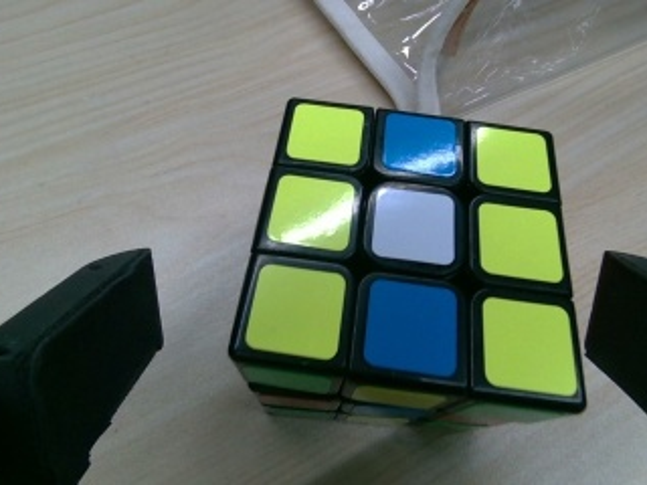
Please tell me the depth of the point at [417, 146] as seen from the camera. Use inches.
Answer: The depth is 3.4 in.
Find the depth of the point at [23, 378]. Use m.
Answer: Roughly 0.054 m from the viewpoint.
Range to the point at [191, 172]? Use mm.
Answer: Approximately 152 mm.
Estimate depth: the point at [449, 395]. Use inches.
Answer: 2.6 in or so.
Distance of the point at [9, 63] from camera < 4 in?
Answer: No
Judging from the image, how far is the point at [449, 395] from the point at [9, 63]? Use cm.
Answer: Looks like 20.2 cm.
